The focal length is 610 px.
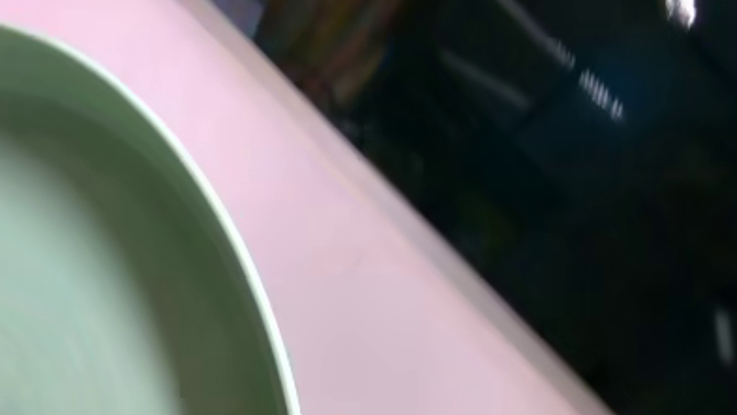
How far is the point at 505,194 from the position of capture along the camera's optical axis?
0.658 metres

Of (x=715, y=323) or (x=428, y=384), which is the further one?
(x=715, y=323)

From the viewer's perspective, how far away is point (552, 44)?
648 mm

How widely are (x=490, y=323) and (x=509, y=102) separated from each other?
252 millimetres

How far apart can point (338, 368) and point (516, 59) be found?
0.373 m

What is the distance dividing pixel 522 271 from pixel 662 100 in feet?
0.725

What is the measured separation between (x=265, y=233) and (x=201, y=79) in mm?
149

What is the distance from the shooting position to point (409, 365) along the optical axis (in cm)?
47.4

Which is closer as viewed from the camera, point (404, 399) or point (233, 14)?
point (404, 399)

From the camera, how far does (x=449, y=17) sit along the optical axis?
0.638 m

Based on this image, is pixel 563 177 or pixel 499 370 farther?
pixel 563 177

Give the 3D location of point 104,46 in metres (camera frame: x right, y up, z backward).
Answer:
(-0.225, 0.138, -0.505)

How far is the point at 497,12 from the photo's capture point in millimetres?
643

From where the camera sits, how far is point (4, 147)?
0.430ft

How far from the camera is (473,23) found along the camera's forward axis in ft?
2.106

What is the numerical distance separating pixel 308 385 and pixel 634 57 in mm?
469

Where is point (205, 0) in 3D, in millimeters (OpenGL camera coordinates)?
(-149, 187, -553)

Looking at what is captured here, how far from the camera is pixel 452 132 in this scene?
0.648 m

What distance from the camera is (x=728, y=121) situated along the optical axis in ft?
2.173

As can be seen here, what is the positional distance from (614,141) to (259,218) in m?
0.390

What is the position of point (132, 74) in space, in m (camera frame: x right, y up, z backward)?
(-0.200, 0.113, -0.504)
